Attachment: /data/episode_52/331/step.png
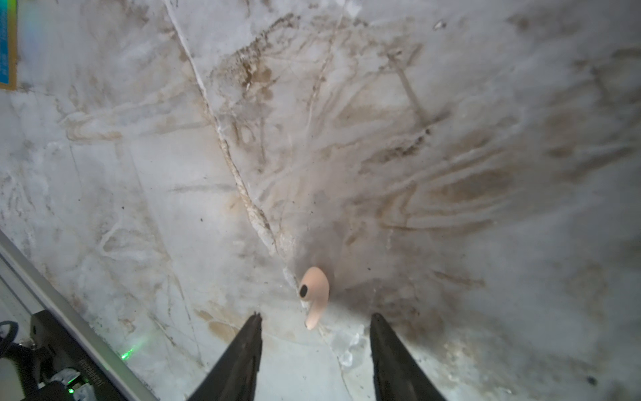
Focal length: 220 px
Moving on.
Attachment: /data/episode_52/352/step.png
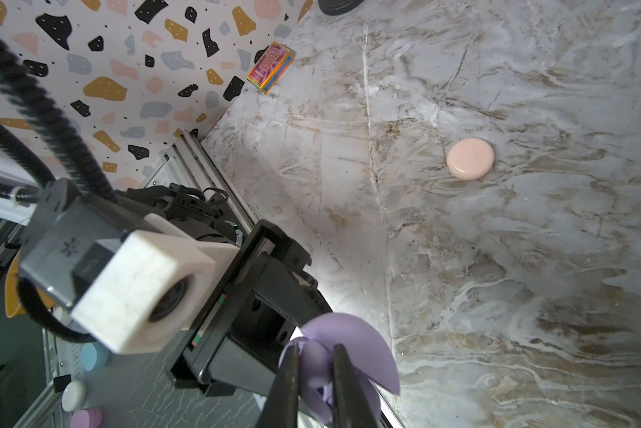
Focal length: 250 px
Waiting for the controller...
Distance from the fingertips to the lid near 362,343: 2.2 cm.
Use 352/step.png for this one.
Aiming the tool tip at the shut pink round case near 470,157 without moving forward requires 18.9 cm right and 1.4 cm up.
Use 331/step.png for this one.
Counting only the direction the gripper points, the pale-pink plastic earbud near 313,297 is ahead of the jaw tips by 2.0 cm.
